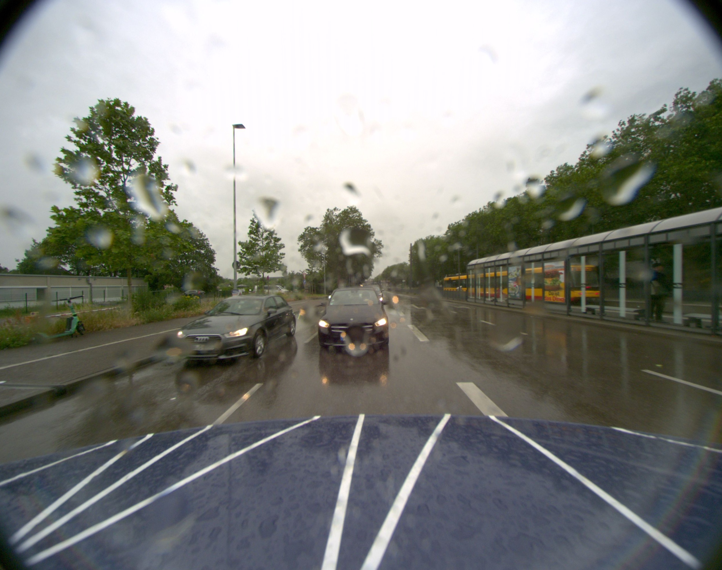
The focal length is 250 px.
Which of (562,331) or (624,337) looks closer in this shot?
(624,337)

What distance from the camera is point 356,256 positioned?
1980 inches

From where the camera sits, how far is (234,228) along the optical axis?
16.7 meters

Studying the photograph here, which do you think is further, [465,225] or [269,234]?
[465,225]

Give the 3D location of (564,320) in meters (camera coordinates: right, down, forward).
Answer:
(7.80, 1.26, 9.80)

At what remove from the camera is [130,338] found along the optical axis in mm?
8001

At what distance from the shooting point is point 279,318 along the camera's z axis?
712cm

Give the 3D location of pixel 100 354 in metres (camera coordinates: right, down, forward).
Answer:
(-6.42, 1.65, 6.21)

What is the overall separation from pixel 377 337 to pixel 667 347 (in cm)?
705

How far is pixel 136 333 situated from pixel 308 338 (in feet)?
19.7

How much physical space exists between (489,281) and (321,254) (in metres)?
38.5

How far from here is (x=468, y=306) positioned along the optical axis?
1781 cm

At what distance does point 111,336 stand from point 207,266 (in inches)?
1857

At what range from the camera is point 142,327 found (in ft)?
32.3

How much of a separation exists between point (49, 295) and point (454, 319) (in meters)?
48.0

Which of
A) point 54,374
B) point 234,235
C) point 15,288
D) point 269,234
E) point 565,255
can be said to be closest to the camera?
point 54,374

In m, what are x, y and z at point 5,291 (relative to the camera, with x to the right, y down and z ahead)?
(-39.30, 0.40, 27.92)

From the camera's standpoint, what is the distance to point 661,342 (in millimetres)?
6434

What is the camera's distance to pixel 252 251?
22.4m

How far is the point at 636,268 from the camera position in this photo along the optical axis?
5293 centimetres

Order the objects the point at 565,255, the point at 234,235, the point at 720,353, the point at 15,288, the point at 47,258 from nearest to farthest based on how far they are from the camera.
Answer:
1. the point at 720,353
2. the point at 565,255
3. the point at 234,235
4. the point at 15,288
5. the point at 47,258

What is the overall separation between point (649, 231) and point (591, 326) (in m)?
3.20
